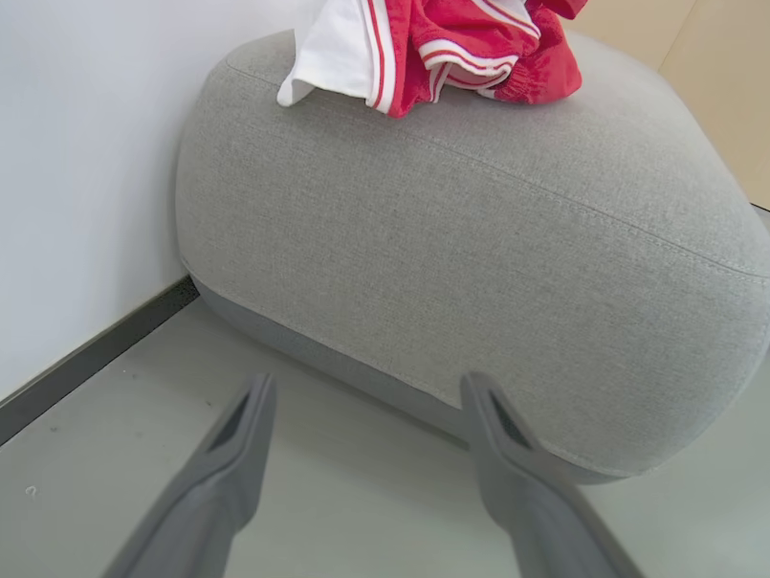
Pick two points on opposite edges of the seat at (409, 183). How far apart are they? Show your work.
Physical size ≈ 51.6 cm
Edge pixels: (204, 85), (765, 353)
Size in the image = √((765 - 204)² + (353 - 85)²) = 622 px
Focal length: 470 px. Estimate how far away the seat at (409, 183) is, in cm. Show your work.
Depth = focal length · physical size / size in the image = 470 · 51.6 / 622 = 39.0 cm
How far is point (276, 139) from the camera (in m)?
0.384
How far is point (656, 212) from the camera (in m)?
0.343
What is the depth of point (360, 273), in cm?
40.9
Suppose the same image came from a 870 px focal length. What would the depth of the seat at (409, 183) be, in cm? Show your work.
Depth = focal length · physical size / size in the image = 870 · 51.6 / 622 = 72.2 cm
